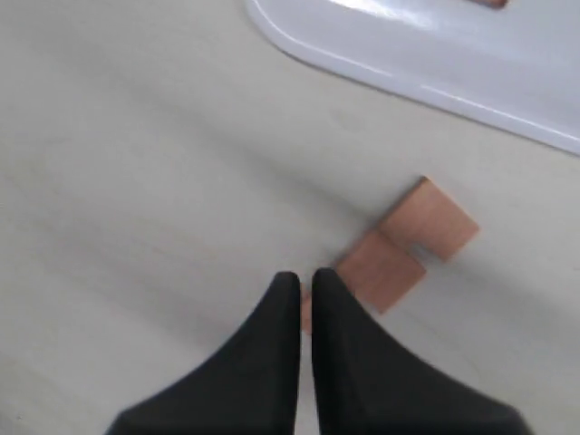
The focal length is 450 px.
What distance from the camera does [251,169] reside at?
168 millimetres

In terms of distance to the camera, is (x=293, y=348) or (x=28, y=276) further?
(x=28, y=276)

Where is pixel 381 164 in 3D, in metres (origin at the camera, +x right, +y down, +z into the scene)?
(0.033, -0.013, 0.160)

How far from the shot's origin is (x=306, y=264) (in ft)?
0.567

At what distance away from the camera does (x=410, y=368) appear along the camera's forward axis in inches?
2.74

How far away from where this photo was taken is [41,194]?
18.4 cm

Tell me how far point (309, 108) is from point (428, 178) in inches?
1.93

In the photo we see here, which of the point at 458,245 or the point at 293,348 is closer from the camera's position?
the point at 293,348

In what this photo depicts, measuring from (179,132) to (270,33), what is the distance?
50 millimetres

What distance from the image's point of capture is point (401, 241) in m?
0.164

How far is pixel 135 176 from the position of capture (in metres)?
0.176

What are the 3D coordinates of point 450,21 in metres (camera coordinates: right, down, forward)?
(0.052, -0.058, 0.146)

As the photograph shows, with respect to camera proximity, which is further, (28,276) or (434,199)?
(28,276)

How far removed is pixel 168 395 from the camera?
0.061 m

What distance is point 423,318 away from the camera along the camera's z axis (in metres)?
0.170

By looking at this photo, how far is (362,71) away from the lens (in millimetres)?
151

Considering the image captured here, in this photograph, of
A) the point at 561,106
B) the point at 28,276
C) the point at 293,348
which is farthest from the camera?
the point at 28,276

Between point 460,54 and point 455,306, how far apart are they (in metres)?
0.090

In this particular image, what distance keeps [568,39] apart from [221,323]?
0.160m

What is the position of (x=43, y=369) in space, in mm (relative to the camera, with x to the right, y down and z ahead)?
(-111, 77, 204)

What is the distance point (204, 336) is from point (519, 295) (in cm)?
12.3

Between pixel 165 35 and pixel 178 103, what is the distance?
24 millimetres

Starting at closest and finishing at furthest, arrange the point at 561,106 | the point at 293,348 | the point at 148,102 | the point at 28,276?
1. the point at 293,348
2. the point at 561,106
3. the point at 148,102
4. the point at 28,276
